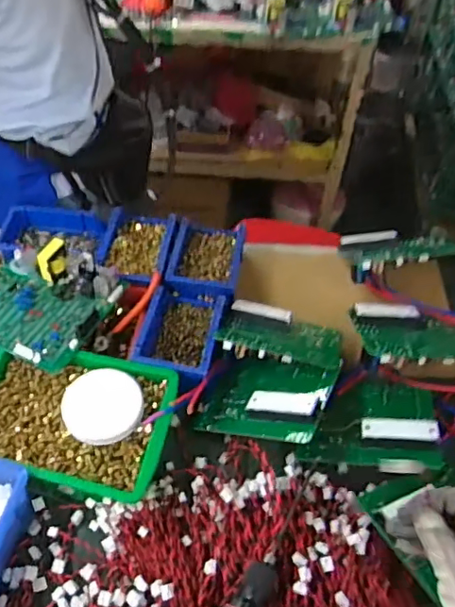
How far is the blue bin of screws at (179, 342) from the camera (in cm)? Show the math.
Endpoints: (220, 295), (187, 388)
True span ≈ 13.5 cm
Apparent span = √((220 − 187)² + (388 − 295)²) = 99 px
Focal length ≈ 560 px
Depth = focal length × true span / apparent span = 560 × 13.5 / 99 = 76.4 cm
